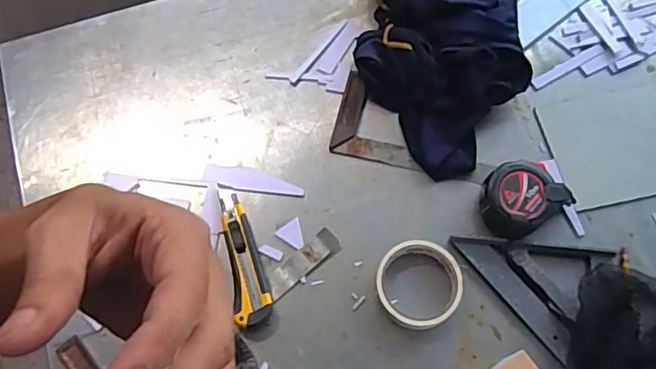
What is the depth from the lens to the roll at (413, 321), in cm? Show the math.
Edges: (418, 239), (418, 330)
Real span across the view ≈ 9.5 cm
Span in the image = 330 - 239 = 91 px
Focal length ≈ 580 px
Depth = focal length · real span / span in the image = 580 · 9.5 / 91 = 60.5 cm
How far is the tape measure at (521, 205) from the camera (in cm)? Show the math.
Edges: (491, 232), (563, 183)
Real span across the view ≈ 9.6 cm
Span in the image = √((563 - 491)² + (232 - 183)²) = 87 px
Depth = focal length · real span / span in the image = 580 · 9.6 / 87 = 64.0 cm
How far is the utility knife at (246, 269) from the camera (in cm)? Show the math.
Edges: (235, 194), (255, 325)
Real span across the view ≈ 14.5 cm
Span in the image = √((255 - 235)² + (325 - 194)²) = 133 px
Depth = focal length · real span / span in the image = 580 · 14.5 / 133 = 63.2 cm
